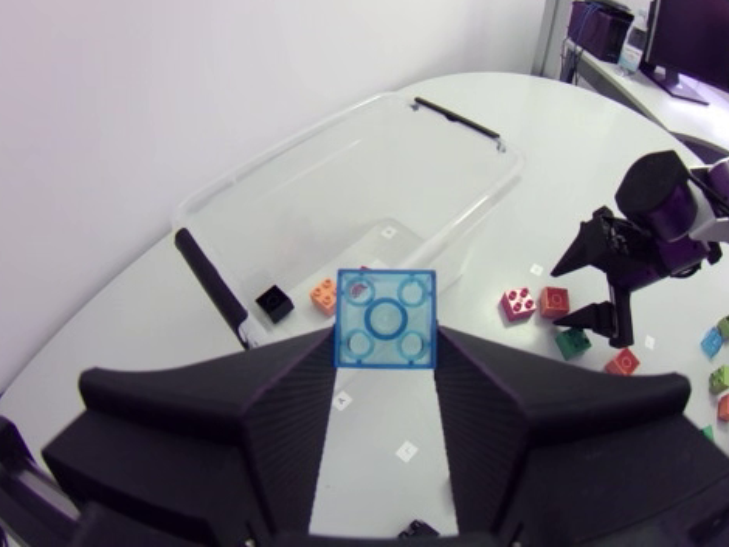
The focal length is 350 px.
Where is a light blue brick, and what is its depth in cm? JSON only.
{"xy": [386, 316], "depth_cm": 10.6}
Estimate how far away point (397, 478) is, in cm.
28.1
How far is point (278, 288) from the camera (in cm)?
38.9
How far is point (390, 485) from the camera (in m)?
0.276
